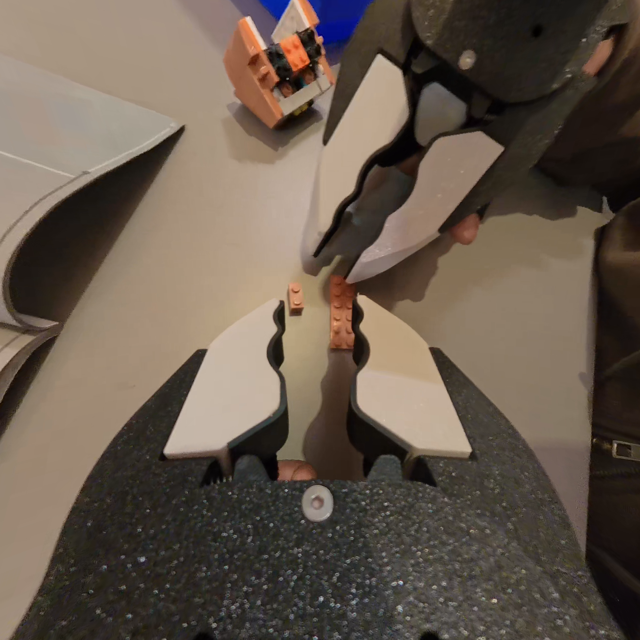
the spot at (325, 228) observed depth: 14.6 centimeters
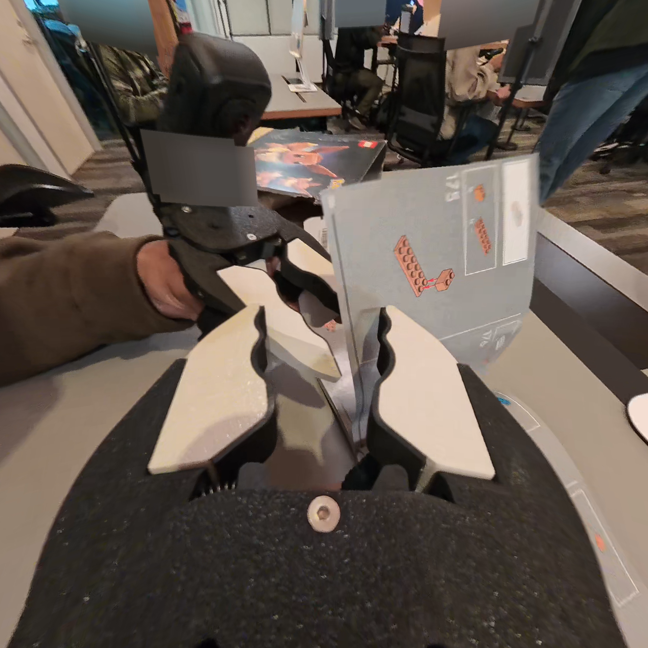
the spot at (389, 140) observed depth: 210.8 centimeters
